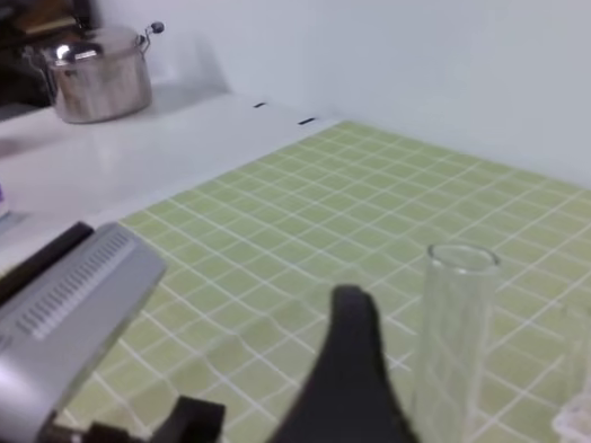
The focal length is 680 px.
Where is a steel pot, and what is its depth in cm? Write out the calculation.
Pixel: (94, 70)
Edge pixels: (93, 30), (107, 120)
Size in pixels = √((107 − 93)² + (120 − 30)²) = 91 px
Real size ≈ 19.5 cm
Depth = focal length × real size ÷ size in pixels = 680 × 19.5 ÷ 91 = 145.7 cm
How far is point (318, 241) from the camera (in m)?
0.79
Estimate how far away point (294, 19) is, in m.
1.19
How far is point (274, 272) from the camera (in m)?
0.74
